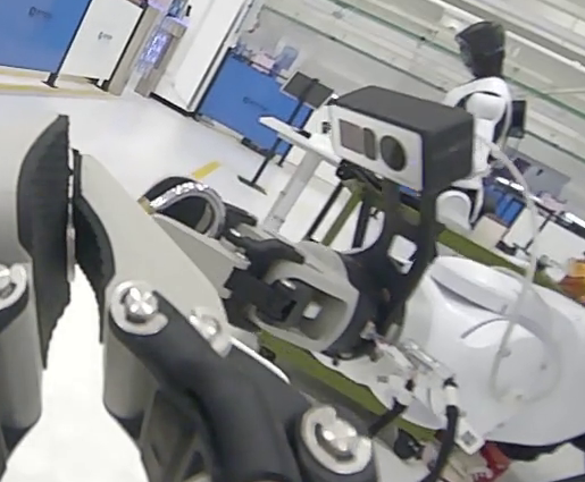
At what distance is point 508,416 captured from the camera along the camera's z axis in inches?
21.27

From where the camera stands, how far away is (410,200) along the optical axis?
1.241 feet

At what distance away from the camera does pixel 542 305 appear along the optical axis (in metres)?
0.536

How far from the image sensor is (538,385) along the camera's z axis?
53.8 centimetres

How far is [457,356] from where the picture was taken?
0.520 metres

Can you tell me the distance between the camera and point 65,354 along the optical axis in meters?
0.501
